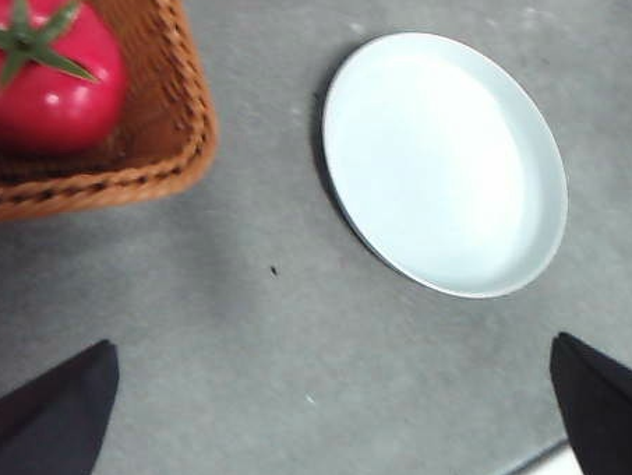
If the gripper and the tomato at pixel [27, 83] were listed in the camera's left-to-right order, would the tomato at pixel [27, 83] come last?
no
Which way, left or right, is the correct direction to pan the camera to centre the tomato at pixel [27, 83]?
left
